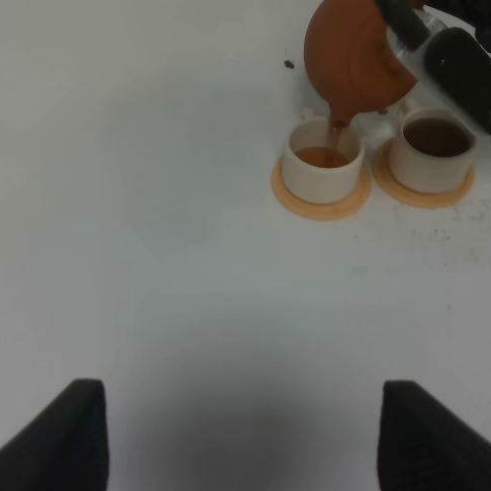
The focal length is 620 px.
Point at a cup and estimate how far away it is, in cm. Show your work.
Location: (434, 145)
Edge pixels: (392, 142), (472, 159)
Span in pixels = sqrt((472 - 392)^2 + (159 - 142)^2) = 82 px
Actual span: about 5.5 cm
Depth = focal length * actual span / span in pixels = 620 * 5.5 / 82 = 41.6 cm
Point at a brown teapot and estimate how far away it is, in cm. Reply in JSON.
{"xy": [354, 71], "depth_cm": 36.0}
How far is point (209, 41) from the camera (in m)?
0.564
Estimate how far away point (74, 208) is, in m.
0.446
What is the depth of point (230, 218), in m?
0.441
